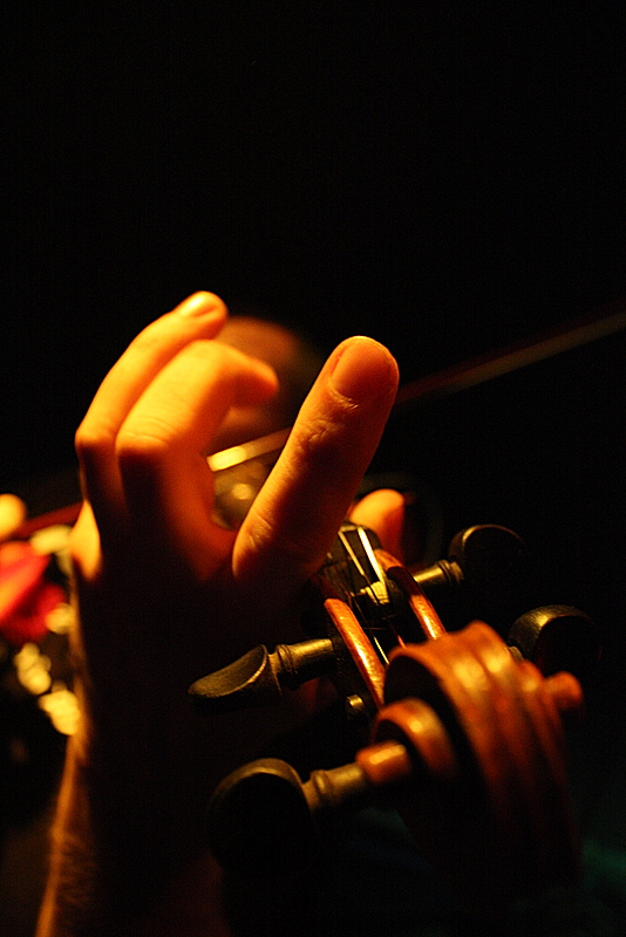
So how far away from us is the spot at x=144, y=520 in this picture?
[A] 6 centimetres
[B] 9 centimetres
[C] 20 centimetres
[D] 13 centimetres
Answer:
C
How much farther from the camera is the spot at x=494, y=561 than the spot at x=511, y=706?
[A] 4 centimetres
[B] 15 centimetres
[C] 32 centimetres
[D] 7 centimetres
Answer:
D
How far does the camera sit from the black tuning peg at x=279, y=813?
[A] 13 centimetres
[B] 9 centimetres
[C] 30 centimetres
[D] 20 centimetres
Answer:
A
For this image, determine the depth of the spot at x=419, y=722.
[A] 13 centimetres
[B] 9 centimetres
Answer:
A
